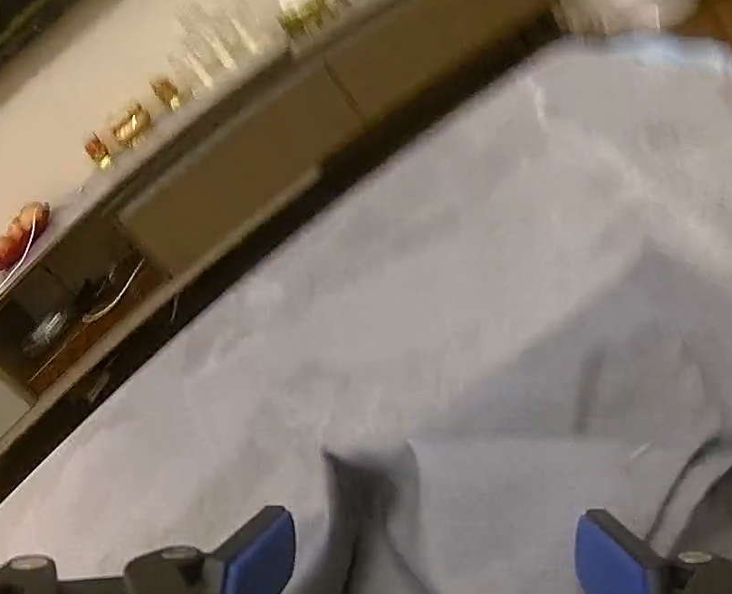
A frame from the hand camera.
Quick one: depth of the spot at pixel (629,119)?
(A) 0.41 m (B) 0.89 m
A
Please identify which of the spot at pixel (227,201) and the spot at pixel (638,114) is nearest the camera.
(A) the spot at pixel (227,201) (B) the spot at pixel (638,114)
B
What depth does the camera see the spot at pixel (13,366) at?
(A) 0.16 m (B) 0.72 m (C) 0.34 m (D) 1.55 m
D
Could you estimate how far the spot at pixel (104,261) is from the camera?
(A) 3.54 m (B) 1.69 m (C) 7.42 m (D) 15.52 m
B
